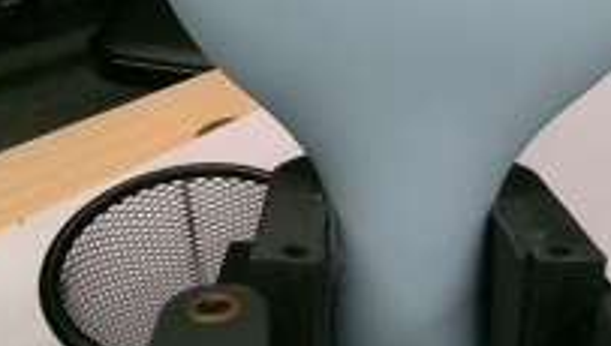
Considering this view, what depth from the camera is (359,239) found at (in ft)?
0.304

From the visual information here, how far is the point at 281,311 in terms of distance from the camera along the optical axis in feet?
0.259

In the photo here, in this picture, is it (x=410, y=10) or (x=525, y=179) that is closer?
(x=410, y=10)

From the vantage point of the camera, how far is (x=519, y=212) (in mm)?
90

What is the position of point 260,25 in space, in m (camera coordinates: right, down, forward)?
(-0.006, -0.021, 0.095)

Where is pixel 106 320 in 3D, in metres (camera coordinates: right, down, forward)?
(-0.069, 0.052, 0.233)

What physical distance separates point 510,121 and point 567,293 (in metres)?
0.024

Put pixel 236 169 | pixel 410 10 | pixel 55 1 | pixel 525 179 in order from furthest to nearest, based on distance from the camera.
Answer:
1. pixel 55 1
2. pixel 236 169
3. pixel 525 179
4. pixel 410 10

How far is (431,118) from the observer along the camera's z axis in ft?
0.282

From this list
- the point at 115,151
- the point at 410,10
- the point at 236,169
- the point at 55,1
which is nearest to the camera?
the point at 410,10

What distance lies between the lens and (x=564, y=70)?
0.278 ft

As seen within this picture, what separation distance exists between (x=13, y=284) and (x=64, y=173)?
0.375 ft

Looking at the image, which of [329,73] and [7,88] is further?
[7,88]

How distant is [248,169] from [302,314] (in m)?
0.157

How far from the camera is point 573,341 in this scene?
0.260 ft

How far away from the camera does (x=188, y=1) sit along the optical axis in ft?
0.326

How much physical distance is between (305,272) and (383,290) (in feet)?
0.061

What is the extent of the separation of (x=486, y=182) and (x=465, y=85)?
15 mm

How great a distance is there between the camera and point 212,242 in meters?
0.253

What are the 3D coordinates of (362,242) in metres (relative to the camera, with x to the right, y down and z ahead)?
(0.008, 0.010, 0.092)

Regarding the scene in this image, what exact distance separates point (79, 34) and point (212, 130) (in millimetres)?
1626

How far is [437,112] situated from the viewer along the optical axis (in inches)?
3.37

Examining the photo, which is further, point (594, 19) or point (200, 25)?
point (200, 25)
